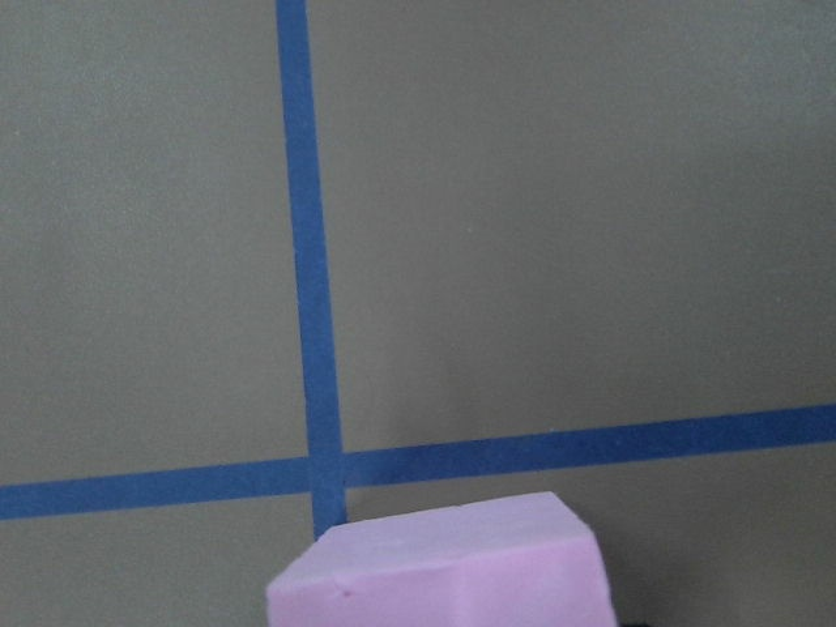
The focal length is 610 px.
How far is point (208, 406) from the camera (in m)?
0.185
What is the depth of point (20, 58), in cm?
20.8
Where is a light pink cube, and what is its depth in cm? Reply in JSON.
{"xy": [515, 561], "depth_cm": 11.1}
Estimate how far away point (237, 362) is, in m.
0.186
